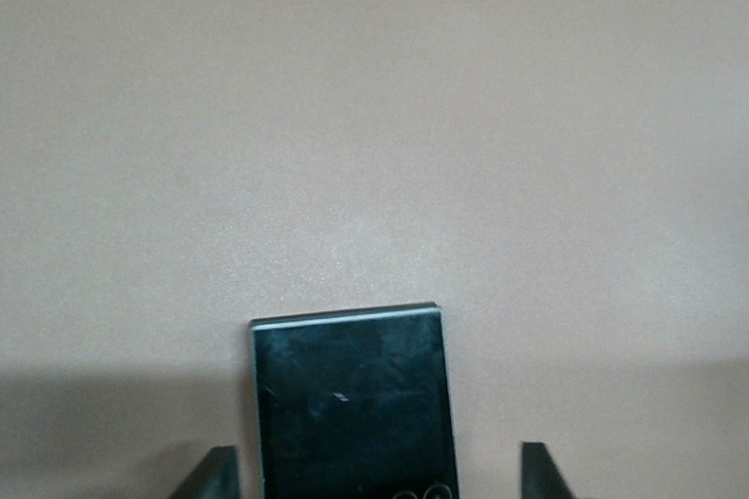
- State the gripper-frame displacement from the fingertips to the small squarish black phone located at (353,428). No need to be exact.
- Approximately 11 mm left, 3 mm up and 15 mm forward.
